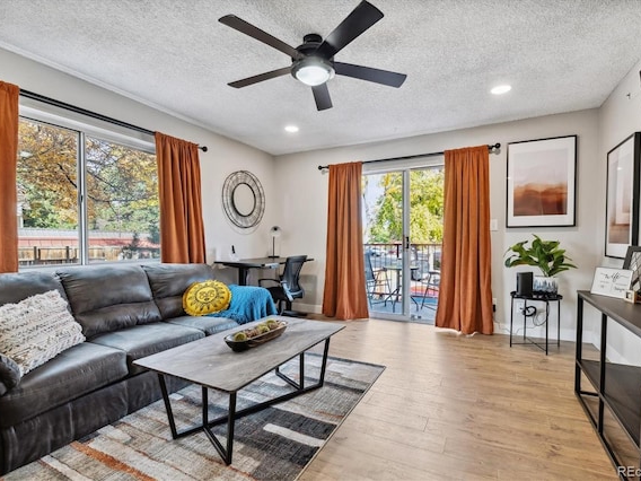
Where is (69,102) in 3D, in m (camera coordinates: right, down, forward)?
(-2.10, -1.16, 2.70)

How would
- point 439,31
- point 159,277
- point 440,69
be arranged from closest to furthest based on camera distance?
point 439,31 < point 440,69 < point 159,277

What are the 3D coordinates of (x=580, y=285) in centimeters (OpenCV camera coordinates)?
(282, 48, 331)

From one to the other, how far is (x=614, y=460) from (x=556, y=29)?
8.21 ft

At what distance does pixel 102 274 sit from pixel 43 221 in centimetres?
65

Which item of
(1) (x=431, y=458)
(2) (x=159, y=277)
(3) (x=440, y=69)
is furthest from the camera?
(2) (x=159, y=277)

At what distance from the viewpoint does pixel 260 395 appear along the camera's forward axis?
7.47ft

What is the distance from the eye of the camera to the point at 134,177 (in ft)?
11.0

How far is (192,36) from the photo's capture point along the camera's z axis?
217cm

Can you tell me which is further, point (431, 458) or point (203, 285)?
point (203, 285)

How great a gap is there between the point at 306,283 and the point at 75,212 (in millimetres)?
3038

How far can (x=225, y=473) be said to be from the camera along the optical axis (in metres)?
1.53

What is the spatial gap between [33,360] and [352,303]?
3.38 metres

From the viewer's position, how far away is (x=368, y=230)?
4609mm

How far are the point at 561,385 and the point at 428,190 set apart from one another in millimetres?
2660

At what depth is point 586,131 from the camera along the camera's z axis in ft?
10.8

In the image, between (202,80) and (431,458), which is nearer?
(431,458)

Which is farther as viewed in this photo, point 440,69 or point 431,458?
point 440,69

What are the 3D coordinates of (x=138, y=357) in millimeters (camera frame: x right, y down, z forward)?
(-1187, 765, 2090)

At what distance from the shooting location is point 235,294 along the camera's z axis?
3.20 metres

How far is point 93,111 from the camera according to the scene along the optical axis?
2.85 meters

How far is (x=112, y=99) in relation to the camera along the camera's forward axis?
2.99 metres

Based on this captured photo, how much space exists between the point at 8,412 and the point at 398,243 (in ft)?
12.8
